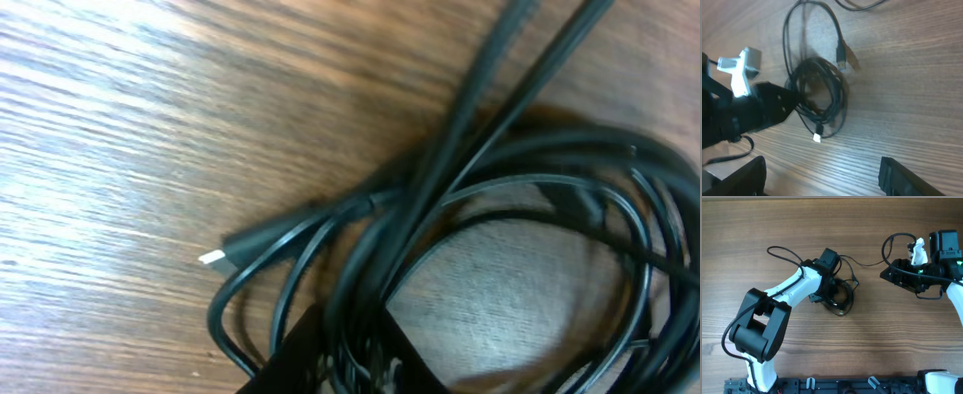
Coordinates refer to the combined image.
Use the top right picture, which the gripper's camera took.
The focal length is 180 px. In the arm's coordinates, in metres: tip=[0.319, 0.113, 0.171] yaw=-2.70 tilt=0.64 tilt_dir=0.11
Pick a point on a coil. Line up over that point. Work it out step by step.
Coil: at (818, 95)
Spot straight below the gripper: (904, 100)
Gap right in the image ~ -0.148 m
Gap up in the image ~ -0.011 m (measured in the arm's xy plane; from this camera angle, the point appears above the landing spot)
Image right, in the arm's axes = (cos(yaw), sin(yaw)) = (cos(-2.70), sin(-2.70)) = (-0.904, -0.427)
Image up, in the arm's axes = (-sin(yaw), cos(yaw)) = (0.427, -0.904)
Move = gap right * image right + gap up * image up = -0.148 * (-0.904, -0.427) + (-0.011) * (0.427, -0.904) = (0.129, 0.073) m
Target = tip + move = (0.319, 0.113) + (0.129, 0.073) = (0.448, 0.186) m
Distance to move = sqrt(0.129**2 + 0.073**2) = 0.148 m
Lined up already (within 0.02 m)? 0.148 >= 0.02, so no
